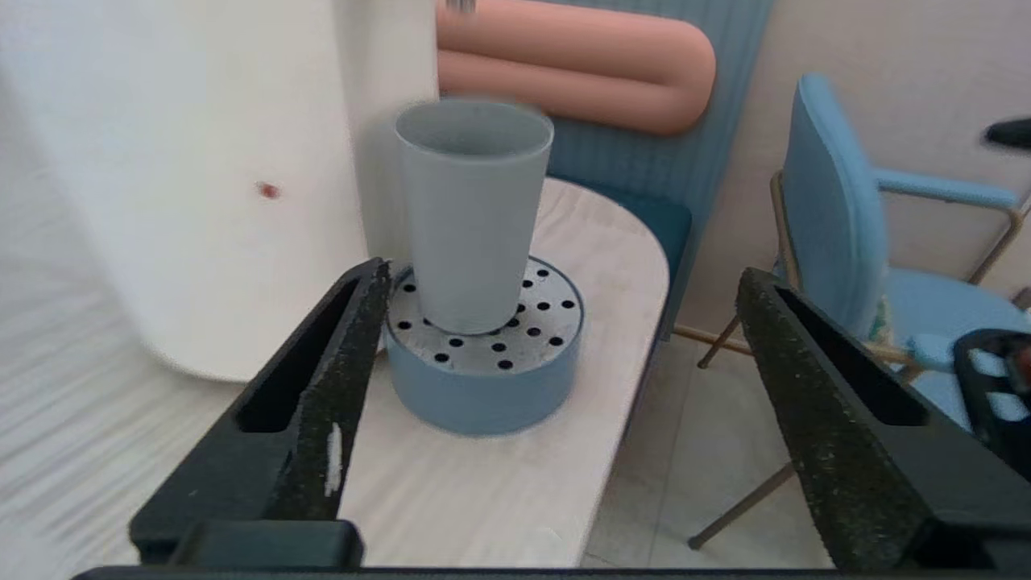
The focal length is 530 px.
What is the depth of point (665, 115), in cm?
108.1
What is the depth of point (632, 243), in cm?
49.6
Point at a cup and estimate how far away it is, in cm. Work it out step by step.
Position in the image: (474, 142)
Endpoints: (474, 100), (474, 333)
Size in the image = 333 − 100 = 233 px
Real size ≈ 13.1 cm
Depth = focal length × real size / size in the image = 530 × 13.1 / 233 = 29.8 cm
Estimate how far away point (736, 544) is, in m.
1.043
